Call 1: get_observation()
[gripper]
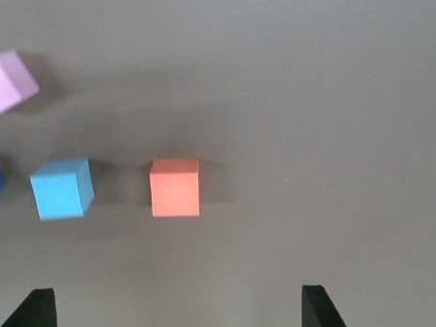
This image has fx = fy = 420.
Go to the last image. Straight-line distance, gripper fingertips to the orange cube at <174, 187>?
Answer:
37 centimetres
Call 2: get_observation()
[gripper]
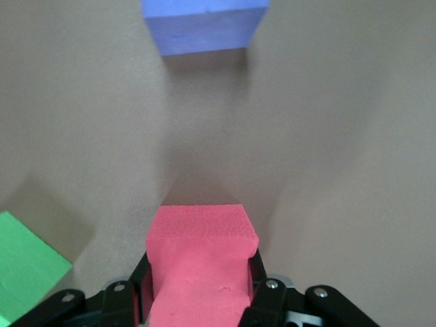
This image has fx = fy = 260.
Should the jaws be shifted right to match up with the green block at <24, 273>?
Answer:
no
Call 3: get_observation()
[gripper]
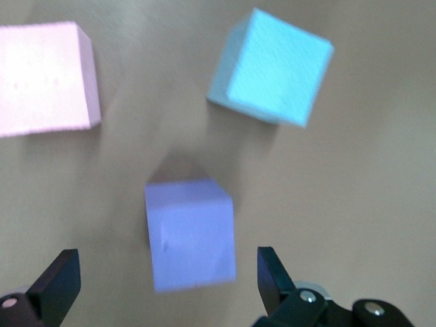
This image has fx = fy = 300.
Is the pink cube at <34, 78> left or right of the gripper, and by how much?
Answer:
left: 8 centimetres
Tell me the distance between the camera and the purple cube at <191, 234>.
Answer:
21 centimetres
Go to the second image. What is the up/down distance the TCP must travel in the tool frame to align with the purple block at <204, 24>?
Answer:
up: 14 centimetres
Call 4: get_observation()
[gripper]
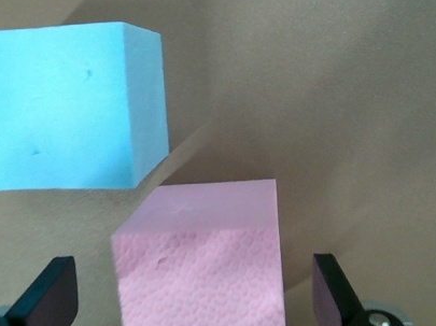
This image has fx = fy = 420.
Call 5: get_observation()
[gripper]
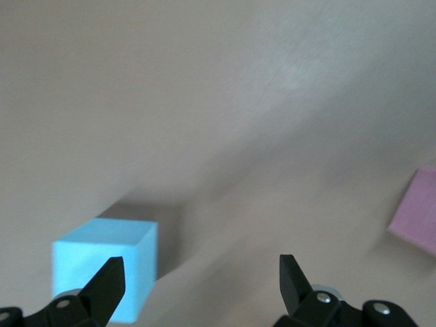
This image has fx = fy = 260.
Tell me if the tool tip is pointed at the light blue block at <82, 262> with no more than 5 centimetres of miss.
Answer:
no
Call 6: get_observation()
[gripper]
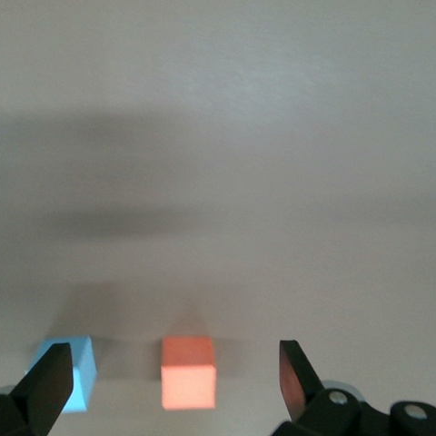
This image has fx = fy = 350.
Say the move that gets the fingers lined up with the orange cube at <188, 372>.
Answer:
right: 0 centimetres; down: 15 centimetres
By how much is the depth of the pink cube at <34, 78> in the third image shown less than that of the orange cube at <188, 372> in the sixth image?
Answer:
23 centimetres
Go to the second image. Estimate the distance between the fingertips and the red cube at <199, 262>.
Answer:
3 centimetres
